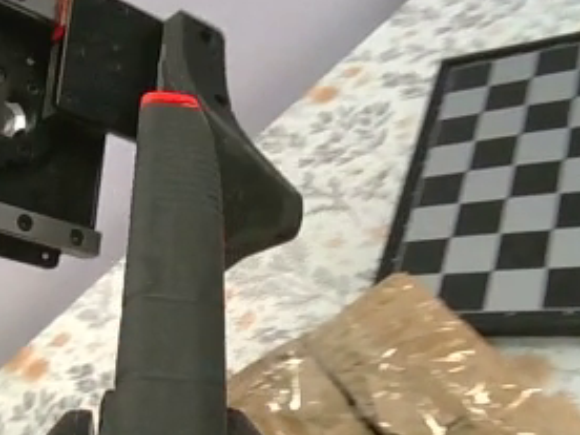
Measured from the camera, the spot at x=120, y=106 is 28.9cm away.
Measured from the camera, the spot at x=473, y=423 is 28.5cm away.
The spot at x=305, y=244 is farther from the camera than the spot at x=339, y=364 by 40.6cm.
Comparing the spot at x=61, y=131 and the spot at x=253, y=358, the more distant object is the spot at x=253, y=358.
